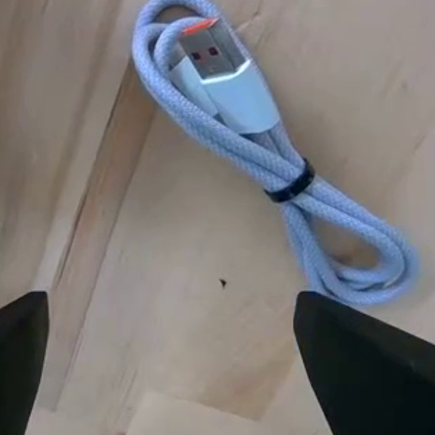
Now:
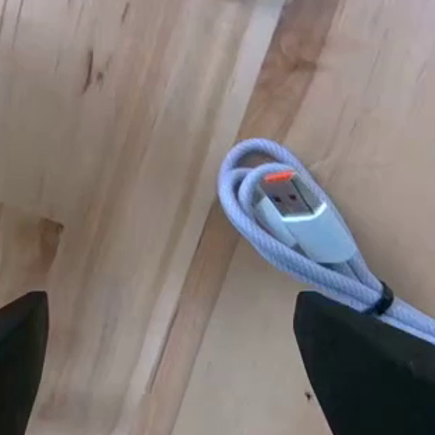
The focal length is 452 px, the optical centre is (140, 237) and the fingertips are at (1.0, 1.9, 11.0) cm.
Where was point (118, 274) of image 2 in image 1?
[20, 153]
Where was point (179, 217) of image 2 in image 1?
[89, 83]
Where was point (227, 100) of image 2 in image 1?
out of view
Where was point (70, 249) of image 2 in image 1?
out of view
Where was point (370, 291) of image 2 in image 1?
[292, 167]
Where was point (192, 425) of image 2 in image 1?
[104, 315]
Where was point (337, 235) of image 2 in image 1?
[259, 99]
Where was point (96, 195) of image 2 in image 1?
out of view
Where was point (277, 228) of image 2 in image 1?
[196, 94]
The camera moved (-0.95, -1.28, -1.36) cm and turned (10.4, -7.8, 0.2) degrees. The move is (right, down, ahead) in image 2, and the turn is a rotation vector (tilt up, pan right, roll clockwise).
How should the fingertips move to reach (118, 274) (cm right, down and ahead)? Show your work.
In image 1: (20, 153)
Lens distortion: small
With the camera's turn undone = (20, 153) rotated by (-10.4, 7.8, -0.2) degrees = (85, 237)
Disparity in y = 237 − 274 = -37 px
Pixels from centre = 237 − 237 = 0 px
Depth = (focal length × move down − pixels from centre × move ahead) ÷ disparity = (452 × (-1.28) − 0 × (-1.36)) ÷ (-37) = (-578.56 − 0) ÷ (-37) = -578.56 ÷ (-37) = 15.6 cm
Right of the camera = (x − centre x) × depth ÷ focal length = (118 − 140) × 15.6 ÷ 452 = -0.8 cm
Down from the camera = (y − centre y) × depth ÷ focal length = (274 − 237) × 15.6 ÷ 452 = 1.3 cm
Offset = (right, down, depth) − fingertips = (-0.8, 1.3, 15.6) − (1.0, 1.9, 11.0) = (-1.8, -0.6, 4.6) cm
Between the fingers? no
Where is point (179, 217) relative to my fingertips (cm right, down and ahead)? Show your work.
In image 1: (89, 83)
Lens distortion: small
With the camera's turn undone = (89, 83) rotated by (-10.4, 7.8, -0.2) degrees = (151, 171)
Disparity in y = 171 − 217 = -46 px
Pixels from centre = 171 − 237 = -66 px
Depth = (focal length × move down − pixels from centre × move ahead) ÷ disparity = (452 × (-1.28) − (-66) × (-1.36)) ÷ (-46) = (-578.56 − 89.76) ÷ (-46) = -668.32 ÷ (-46) = 14.5 cm
Right of the camera = (x − centre x) × depth ÷ focal length = (179 − 140) × 14.5 ÷ 452 = 1.3 cm
Down from the camera = (y − centre y) × depth ÷ focal length = (217 − 237) × 14.5 ÷ 452 = -0.6 cm
Offset = (right, down, depth) − fingertips = (1.3, -0.6, 14.5) − (1.0, 1.9, 11.0) = (0.3, -2.5, 3.5) cm
Between the fingers? no
